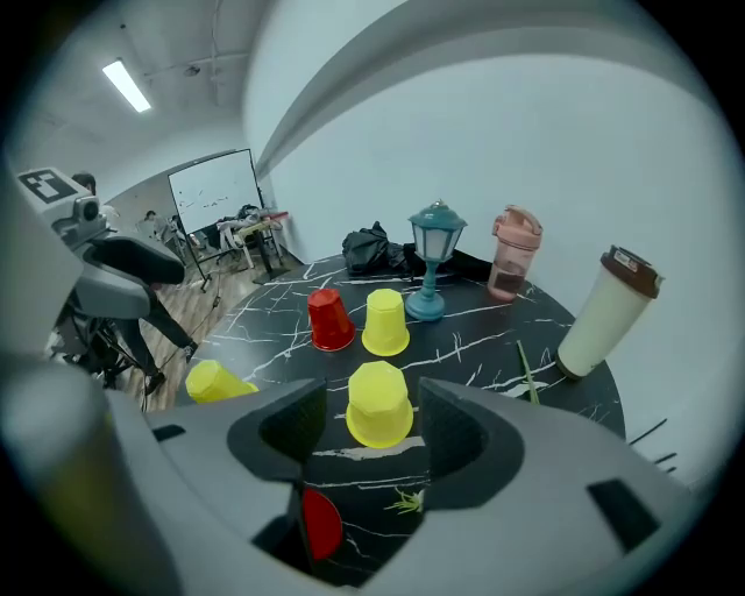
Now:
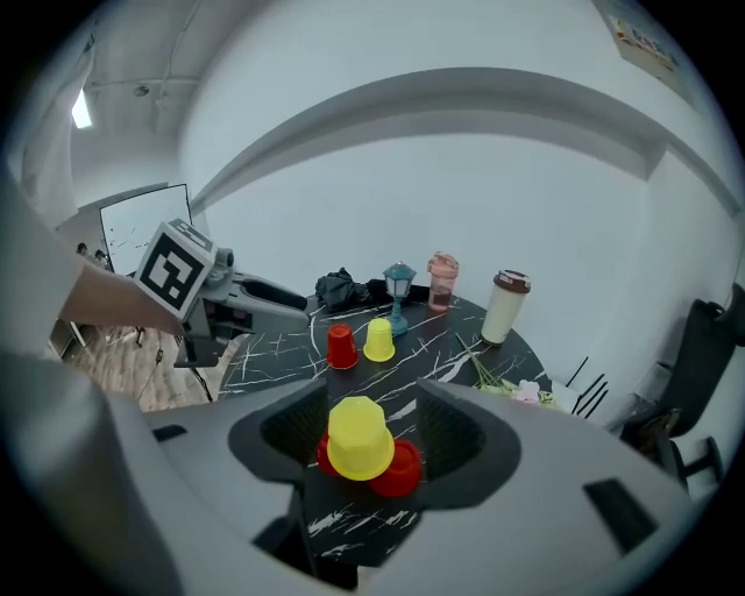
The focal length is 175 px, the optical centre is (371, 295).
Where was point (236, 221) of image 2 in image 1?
[295, 181]
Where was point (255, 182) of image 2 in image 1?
[309, 139]
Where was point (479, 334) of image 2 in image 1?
[553, 352]
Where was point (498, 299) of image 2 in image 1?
[602, 297]
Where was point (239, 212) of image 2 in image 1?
[296, 172]
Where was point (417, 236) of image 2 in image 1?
[485, 190]
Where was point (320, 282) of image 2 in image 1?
[348, 238]
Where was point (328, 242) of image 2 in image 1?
[377, 198]
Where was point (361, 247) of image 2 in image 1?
[412, 203]
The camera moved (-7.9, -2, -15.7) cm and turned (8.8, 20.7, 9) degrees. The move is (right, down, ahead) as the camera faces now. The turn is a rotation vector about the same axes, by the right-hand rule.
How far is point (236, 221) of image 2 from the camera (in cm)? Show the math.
In image 1: (295, 181)
Lens distortion: too large to triangulate
Estimated depth ≈ 133.2 cm
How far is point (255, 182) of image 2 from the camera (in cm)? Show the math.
In image 1: (309, 139)
Lens distortion: too large to triangulate
Estimated depth ≈ 101.0 cm
